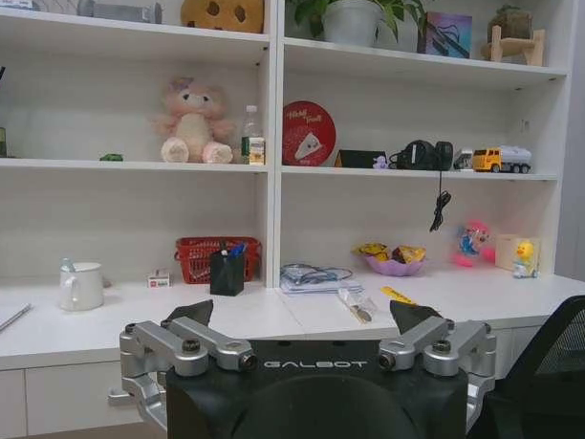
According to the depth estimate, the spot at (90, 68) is 110.5cm from the camera.
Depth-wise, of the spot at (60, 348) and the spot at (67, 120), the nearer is the spot at (60, 348).
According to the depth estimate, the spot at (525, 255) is 124.7cm from the camera.
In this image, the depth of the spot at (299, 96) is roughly 127.3cm.
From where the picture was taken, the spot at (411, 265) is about 121.1cm away.
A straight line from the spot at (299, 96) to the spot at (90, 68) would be 65.4cm long.
